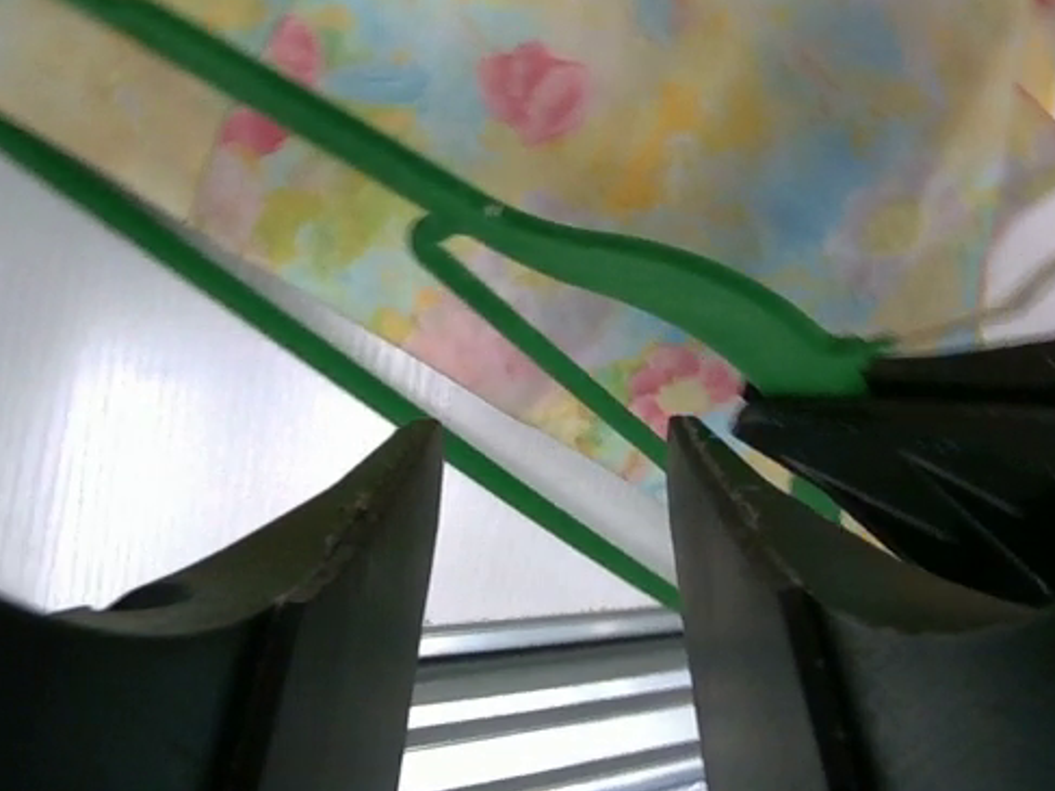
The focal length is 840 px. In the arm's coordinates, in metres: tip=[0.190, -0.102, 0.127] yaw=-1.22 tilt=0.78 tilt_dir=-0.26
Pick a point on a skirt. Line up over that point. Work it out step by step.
Skirt: pixel (728, 66)
Where the gripper would land: (361, 286)
Offset right in the picture ~ 0.105 m
Offset up in the picture ~ 0.061 m
Picture right, in the arm's axes = (cos(yaw), sin(yaw)) = (cos(-1.22), sin(-1.22)) = (0.344, -0.939)
Picture up, in the arm's axes = (-sin(yaw), cos(yaw)) = (0.939, 0.344)
Move = offset right * picture right + offset up * picture up = 0.105 * (0.344, -0.939) + 0.061 * (0.939, 0.344) = (0.093, -0.078) m
New position = tip + move = (0.190, -0.102) + (0.093, -0.078) = (0.283, -0.180) m
Distance to move = sqrt(0.093**2 + (-0.078)**2) = 0.121 m
Already lined up (within 0.02 m)? 0.121 >= 0.02, so no
